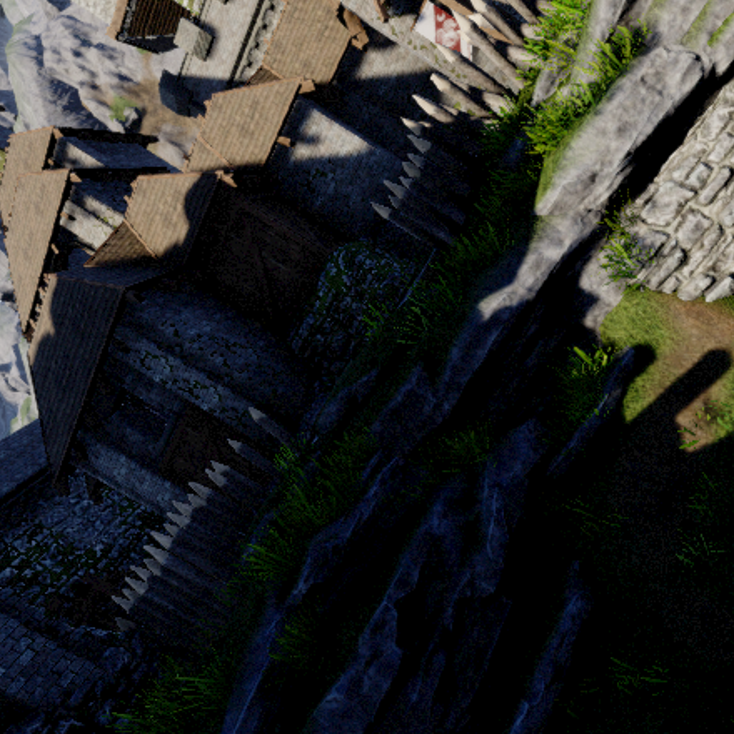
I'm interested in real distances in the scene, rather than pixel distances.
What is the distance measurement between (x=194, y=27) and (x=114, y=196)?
15339 millimetres

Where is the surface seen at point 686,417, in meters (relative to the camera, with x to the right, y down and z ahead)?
(5.10, 0.83, 8.47)

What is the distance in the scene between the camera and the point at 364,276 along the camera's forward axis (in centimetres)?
1484

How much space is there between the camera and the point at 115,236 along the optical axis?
1785 cm

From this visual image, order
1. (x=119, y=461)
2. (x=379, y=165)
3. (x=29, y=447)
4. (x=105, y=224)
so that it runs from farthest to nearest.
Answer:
(x=29, y=447)
(x=105, y=224)
(x=379, y=165)
(x=119, y=461)

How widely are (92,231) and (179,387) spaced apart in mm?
9153

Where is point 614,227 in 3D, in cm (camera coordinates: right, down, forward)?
(428, -238, 934)

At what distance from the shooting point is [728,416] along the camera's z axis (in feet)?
25.8

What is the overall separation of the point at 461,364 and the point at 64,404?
40.5 ft

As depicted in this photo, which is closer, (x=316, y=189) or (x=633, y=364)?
(x=633, y=364)

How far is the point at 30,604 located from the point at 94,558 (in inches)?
663

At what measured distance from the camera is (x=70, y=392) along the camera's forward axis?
15.3 meters

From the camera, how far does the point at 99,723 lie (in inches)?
327

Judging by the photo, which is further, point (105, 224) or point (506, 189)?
point (105, 224)

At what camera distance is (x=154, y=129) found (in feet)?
249

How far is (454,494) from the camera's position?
8300mm

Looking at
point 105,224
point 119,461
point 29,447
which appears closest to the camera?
point 119,461

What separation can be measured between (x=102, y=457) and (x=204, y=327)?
16.7ft

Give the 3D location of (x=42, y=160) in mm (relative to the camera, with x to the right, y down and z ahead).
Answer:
(-13171, -8299, 22178)

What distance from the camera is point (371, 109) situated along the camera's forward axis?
19535 millimetres

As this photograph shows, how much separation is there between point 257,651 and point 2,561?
2123 centimetres

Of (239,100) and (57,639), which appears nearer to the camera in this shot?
(57,639)

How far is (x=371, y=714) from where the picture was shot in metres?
6.05
